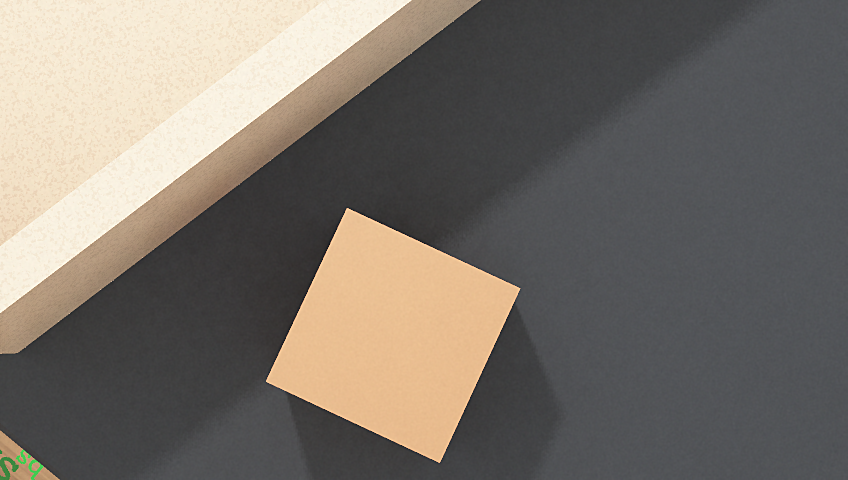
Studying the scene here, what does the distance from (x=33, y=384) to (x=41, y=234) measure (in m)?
0.087

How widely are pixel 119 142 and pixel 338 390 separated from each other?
0.346 ft

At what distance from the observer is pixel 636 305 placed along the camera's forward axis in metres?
0.493

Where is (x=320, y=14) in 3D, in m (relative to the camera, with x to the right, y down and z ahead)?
(-0.025, -0.055, 0.421)

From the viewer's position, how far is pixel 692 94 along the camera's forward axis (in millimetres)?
496

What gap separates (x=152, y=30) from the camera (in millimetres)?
494

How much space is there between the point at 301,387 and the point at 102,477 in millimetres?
82

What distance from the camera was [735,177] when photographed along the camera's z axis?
0.495 metres

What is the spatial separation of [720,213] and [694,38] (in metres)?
0.051

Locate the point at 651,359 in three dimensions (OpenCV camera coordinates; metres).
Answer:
(0.065, 0.034, 0.492)

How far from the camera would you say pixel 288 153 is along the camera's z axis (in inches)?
19.50

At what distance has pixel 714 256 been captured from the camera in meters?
0.493

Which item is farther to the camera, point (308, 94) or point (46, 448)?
point (46, 448)

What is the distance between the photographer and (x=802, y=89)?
19.53 inches

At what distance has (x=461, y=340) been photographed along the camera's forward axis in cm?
44.3

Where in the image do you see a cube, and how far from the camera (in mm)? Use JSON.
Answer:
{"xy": [393, 335], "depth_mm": 443}

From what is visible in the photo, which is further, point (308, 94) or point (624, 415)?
point (624, 415)

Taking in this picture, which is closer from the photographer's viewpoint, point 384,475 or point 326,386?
point 326,386
